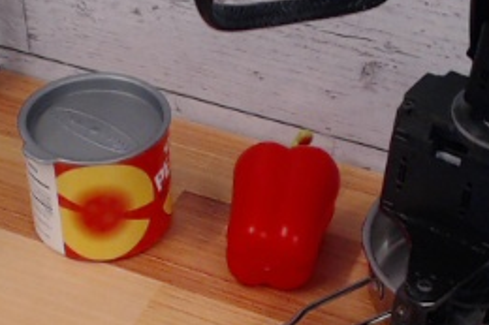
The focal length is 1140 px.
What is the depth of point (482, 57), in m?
0.358
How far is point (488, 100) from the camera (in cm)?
36.4
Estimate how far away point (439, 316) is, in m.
0.394
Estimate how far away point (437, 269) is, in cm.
38.6
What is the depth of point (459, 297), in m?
0.396
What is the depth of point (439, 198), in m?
0.393
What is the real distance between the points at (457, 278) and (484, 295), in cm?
7.6
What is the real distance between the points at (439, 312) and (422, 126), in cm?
6.4
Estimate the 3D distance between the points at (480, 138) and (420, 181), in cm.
3.4
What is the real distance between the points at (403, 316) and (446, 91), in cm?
7.9
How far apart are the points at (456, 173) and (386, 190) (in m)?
0.030
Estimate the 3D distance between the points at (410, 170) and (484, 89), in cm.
4.1
